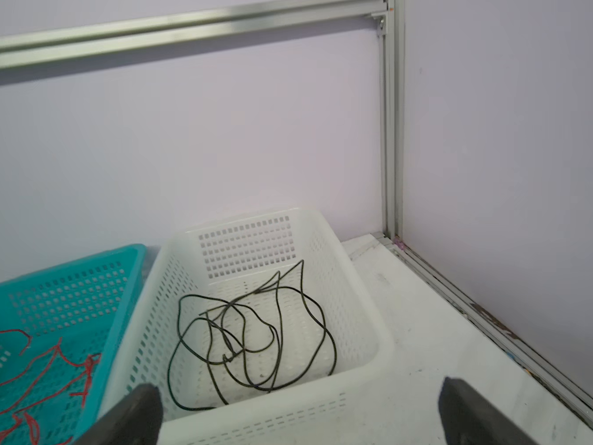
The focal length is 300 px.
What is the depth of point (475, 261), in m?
0.46
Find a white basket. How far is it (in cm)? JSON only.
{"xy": [220, 259], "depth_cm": 54.0}
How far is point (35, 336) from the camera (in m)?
0.47
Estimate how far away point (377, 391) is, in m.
0.34
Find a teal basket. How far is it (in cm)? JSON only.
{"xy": [70, 303], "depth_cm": 47.9}
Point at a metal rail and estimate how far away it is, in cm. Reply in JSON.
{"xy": [247, 16], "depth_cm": 42.5}
